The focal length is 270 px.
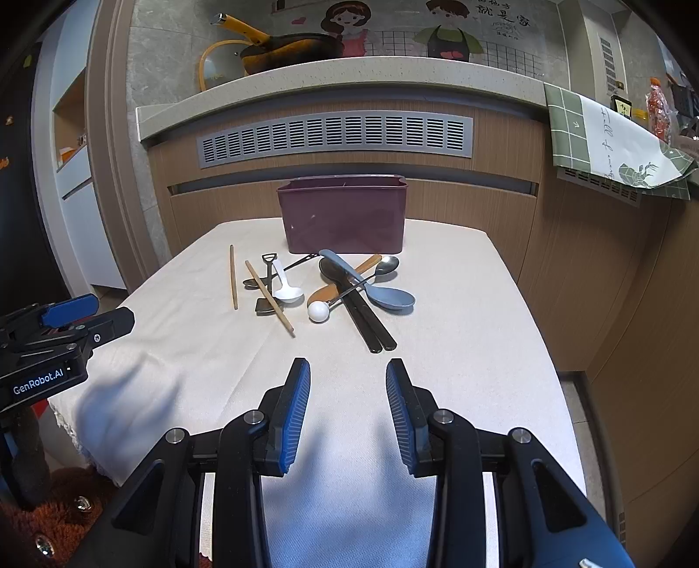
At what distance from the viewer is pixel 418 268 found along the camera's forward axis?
362mm

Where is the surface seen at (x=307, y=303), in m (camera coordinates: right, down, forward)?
(-0.045, 0.007, 0.304)

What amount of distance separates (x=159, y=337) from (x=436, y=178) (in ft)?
1.708

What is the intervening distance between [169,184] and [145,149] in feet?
0.472

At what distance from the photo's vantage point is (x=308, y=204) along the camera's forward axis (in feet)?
1.193

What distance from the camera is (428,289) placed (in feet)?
1.048

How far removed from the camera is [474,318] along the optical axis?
0.271m

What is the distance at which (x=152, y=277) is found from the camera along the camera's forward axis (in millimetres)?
391

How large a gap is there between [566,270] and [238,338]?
0.664 m

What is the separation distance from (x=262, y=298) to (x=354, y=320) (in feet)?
0.393

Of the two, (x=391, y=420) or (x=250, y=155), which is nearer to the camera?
(x=391, y=420)

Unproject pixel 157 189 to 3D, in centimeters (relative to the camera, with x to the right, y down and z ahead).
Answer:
(-53.6, -30.2, 57.5)

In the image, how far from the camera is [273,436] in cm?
7.0

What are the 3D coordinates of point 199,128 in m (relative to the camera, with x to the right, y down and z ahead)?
(-0.345, -0.394, 0.467)

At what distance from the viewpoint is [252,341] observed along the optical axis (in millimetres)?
257

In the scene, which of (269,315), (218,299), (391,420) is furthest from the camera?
(218,299)

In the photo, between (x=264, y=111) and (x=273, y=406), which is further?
(x=264, y=111)

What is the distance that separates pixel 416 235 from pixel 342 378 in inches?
12.49

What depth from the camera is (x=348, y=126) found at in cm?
42.9

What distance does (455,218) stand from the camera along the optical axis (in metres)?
0.486

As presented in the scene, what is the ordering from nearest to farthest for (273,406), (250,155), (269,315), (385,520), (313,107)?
(273,406) < (385,520) < (269,315) < (313,107) < (250,155)

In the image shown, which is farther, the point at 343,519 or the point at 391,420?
the point at 391,420

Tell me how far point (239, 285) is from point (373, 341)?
0.677 ft
